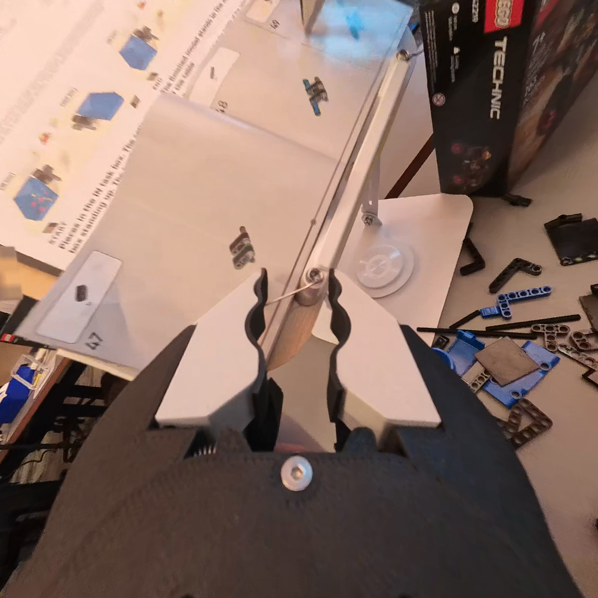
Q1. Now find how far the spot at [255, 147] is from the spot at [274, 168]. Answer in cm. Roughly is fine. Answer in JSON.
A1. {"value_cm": 2}

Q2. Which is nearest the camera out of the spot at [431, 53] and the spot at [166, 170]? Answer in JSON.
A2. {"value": "spot at [166, 170]"}

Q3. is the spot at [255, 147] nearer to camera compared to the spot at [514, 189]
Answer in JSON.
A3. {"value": true}

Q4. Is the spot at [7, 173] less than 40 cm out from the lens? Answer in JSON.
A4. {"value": true}

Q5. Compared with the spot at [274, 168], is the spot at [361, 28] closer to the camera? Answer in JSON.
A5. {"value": false}

